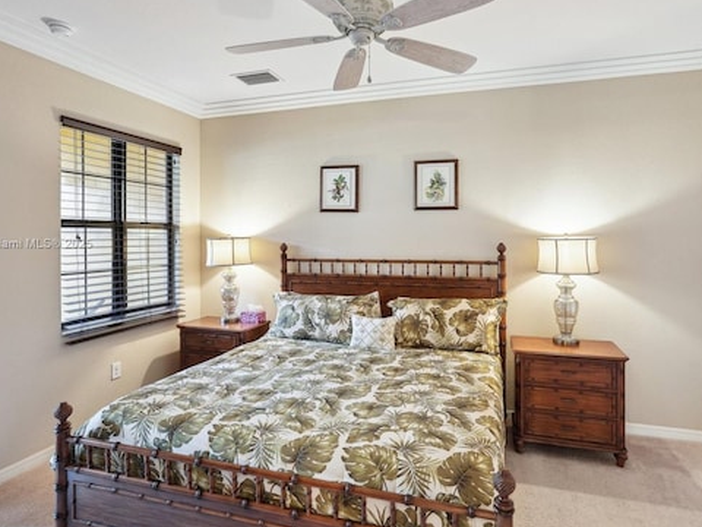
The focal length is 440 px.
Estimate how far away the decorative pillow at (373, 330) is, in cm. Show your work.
Opposite edges: (351, 333), (395, 333)
True span ≈ 32.3 cm
Span in the image = 395 - 351 = 44 px
Depth = focal length × true span / span in the image = 440 × 32.3 / 44 = 323.0 cm
